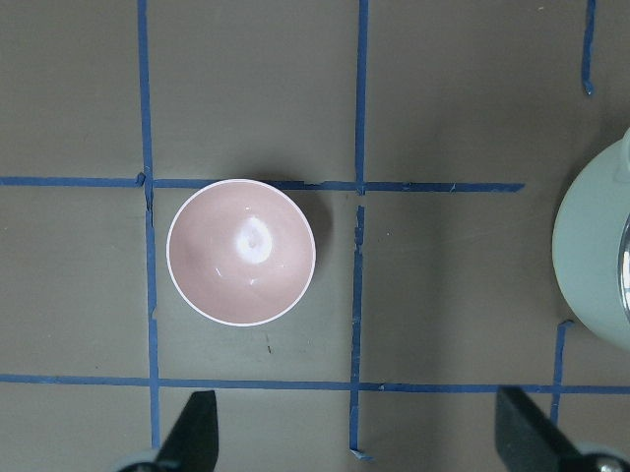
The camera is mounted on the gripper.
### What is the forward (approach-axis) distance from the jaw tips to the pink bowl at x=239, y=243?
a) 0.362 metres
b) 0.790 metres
a)

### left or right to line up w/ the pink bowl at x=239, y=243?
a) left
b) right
a)

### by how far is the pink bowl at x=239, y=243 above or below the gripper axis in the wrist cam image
0.013 metres up.

